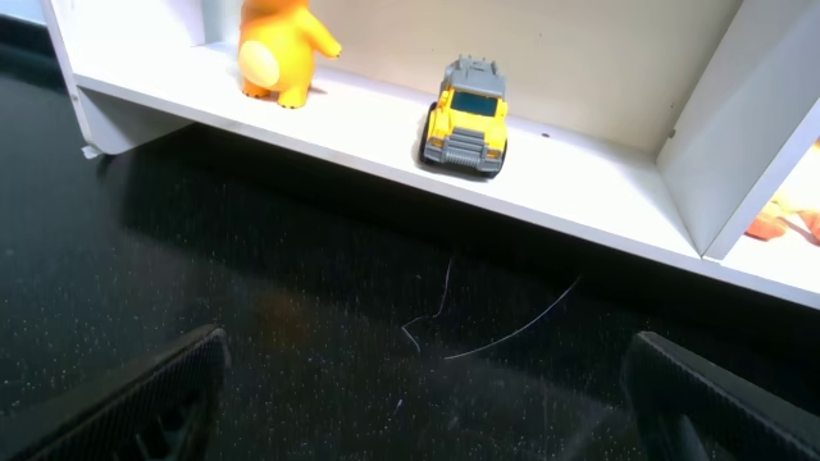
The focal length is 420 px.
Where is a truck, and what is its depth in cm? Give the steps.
Location: (468, 115)
Endpoints: (432, 106), (506, 123)
Span in the image = √((506 − 432)² + (123 − 106)²) = 76 px
Physical span ≈ 5.5 cm
Distance = focal length × physical span ÷ span in the image = 420 × 5.5 ÷ 76 = 30.4 cm
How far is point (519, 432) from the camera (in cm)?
25.0
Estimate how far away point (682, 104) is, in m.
0.398
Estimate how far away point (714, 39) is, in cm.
36.3
